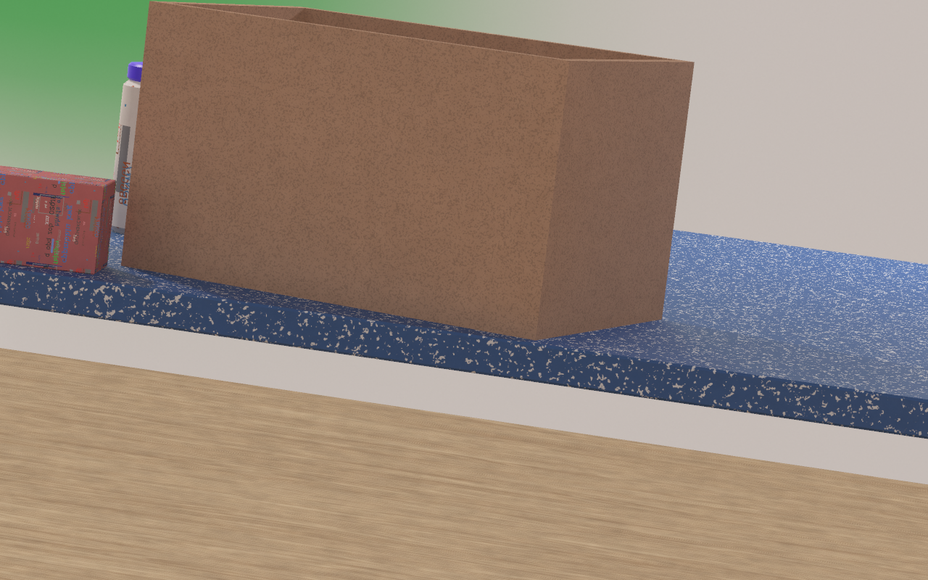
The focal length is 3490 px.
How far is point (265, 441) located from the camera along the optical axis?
6902mm

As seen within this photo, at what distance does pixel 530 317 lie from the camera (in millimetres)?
2727

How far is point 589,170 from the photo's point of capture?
2.77 meters

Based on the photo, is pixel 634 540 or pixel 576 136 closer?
pixel 576 136

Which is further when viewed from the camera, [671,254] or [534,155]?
[671,254]

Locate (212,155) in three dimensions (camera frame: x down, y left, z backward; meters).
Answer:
(-0.110, 0.205, -2.842)

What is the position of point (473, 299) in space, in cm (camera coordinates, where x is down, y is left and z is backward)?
(0.7, -0.8, -274.7)

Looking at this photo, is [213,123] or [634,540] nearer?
[213,123]

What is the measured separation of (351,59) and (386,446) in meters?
4.27

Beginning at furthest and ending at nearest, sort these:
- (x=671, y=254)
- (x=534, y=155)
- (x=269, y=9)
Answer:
(x=671, y=254)
(x=269, y=9)
(x=534, y=155)

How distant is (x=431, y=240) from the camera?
108.68 inches

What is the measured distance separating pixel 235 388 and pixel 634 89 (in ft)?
15.65

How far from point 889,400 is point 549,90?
0.36 m

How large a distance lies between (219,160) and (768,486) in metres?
4.35

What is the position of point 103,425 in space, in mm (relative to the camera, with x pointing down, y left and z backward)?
(267, 711, -6870)

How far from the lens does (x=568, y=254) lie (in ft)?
9.05

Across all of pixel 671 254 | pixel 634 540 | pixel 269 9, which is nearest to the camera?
pixel 269 9

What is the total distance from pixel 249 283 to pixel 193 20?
220mm

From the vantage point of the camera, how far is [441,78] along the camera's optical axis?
108.20 inches

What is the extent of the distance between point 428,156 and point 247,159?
164mm

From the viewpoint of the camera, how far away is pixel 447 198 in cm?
275.2

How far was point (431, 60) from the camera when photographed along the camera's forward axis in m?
2.75

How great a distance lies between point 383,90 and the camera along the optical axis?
2.77 m
